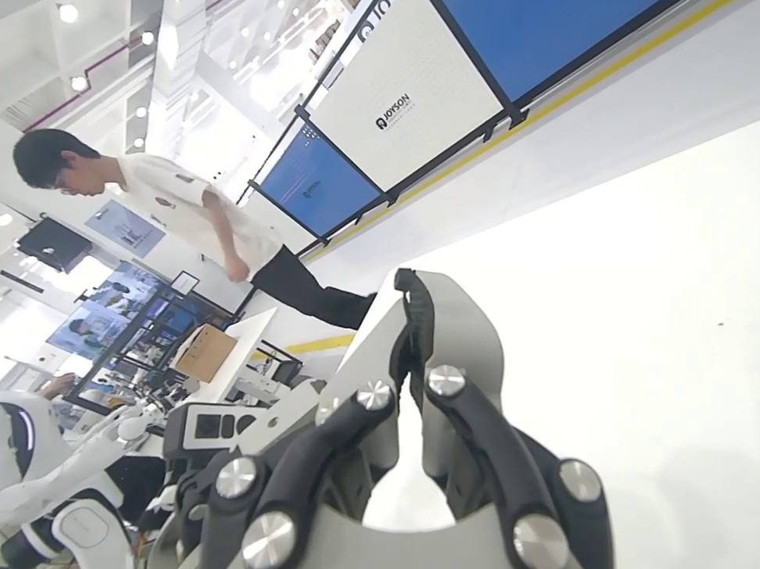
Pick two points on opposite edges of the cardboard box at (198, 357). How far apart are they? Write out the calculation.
Actual size ≈ 24.2 cm
Endpoints: (187, 375), (218, 329)
Apparent size = √((218 - 187)² + (375 - 329)²) = 55 px
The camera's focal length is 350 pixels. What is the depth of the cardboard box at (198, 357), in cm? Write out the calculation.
Distance = focal length × actual size / apparent size = 350 × 24.2 / 55 = 154.0 cm
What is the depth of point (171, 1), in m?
3.699
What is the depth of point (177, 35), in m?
3.935
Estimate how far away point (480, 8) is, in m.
1.945
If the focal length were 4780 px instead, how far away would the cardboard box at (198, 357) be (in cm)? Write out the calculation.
Distance = focal length × actual size / apparent size = 4780 × 24.2 / 55 = 2103.2 cm
